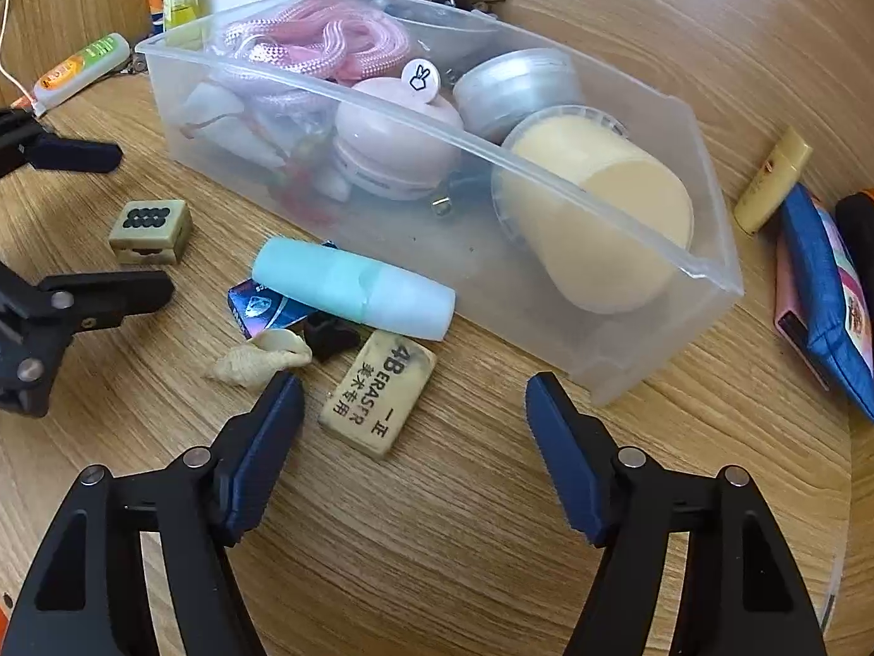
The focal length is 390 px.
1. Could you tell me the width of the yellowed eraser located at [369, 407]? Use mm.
23 mm
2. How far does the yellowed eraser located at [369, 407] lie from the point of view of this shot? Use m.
0.113 m
